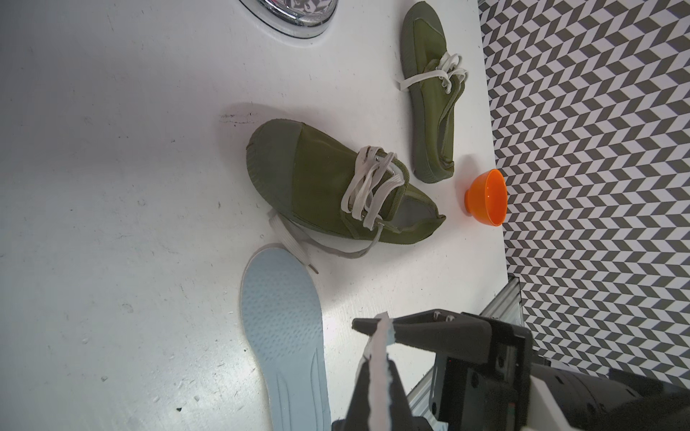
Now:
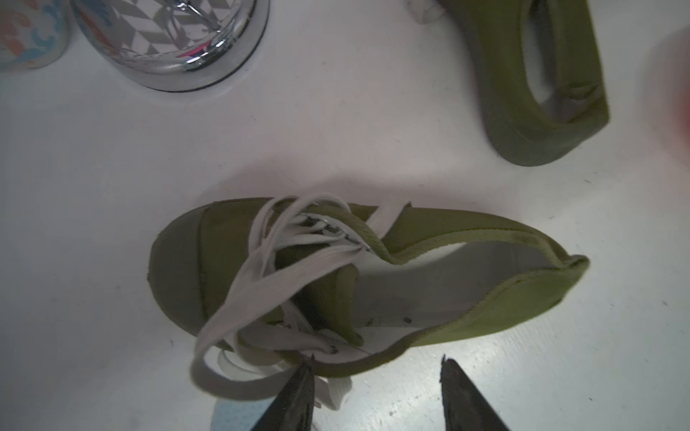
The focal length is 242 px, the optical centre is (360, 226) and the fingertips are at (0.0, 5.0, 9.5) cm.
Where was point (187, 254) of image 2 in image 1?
[290, 145]
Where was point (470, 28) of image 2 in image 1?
[420, 109]
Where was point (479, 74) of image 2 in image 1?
[418, 131]
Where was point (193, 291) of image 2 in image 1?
[289, 171]
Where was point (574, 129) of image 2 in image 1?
[444, 172]
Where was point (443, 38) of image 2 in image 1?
[404, 102]
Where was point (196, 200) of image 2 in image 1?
[261, 107]
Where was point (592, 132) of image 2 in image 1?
[445, 178]
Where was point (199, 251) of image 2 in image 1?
[299, 146]
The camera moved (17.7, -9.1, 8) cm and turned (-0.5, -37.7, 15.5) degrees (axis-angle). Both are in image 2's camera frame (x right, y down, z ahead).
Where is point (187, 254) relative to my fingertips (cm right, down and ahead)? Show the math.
In image 1: (290, 145)
Lens distortion: small
Corrected for the turn = (290, 145) rotated by (0.5, 37.7, -15.5) degrees = (433, 142)
Shift in x = 433 - 187 = 246 px
Pixels from centre = 433 - 360 = 73 px
Depth = (focal length * move right - pixels from centre * move ahead) / shift = (242 * 17.7 - 73 * 8) / 246 = (4283.4 - 584) / 246 = 3699.4 / 246 = 15.0 cm
Right of the camera = (x - centre x) * depth / focal length = (187 - 360) * 15.0 / 242 = -10.7 cm
Down from the camera = (y - centre y) * depth / focal length = (254 - 226) * 15.0 / 242 = 1.7 cm
Offset = (right, down, depth) - fingertips = (-10.7, 1.7, 15.0) - (0.0, 5.0, 9.5) = (-10.7, -3.3, 5.5) cm
Between the fingers? no
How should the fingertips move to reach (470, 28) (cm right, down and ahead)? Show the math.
In image 1: (420, 109)
Lens distortion: small
Corrected for the turn = (420, 109) rotated by (0.5, 37.7, -15.5) degrees = (598, 5)
Shift in x = 598 - 470 = 128 px
Pixels from centre = 598 - 360 = 238 px
Depth = (focal length * move right - pixels from centre * move ahead) / shift = (242 * 17.7 - 238 * 8) / 128 = (4283.4 - 1904) / 128 = 2379.4 / 128 = 18.6 cm
Right of the camera: about 8.5 cm
Down from the camera: about -14.3 cm
Offset = (right, down, depth) - fingertips = (8.5, -14.3, 18.6) - (0.0, 5.0, 9.5) = (8.5, -19.3, 9.1) cm
Between the fingers? no
